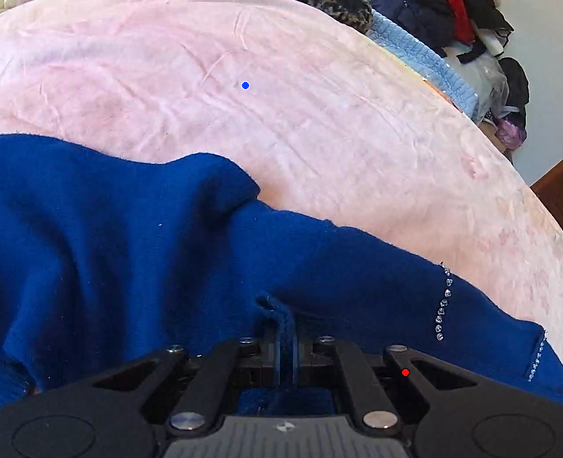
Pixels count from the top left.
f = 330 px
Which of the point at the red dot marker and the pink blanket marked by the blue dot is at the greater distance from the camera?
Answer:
the pink blanket marked by the blue dot
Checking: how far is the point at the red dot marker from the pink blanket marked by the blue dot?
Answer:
23.9 centimetres
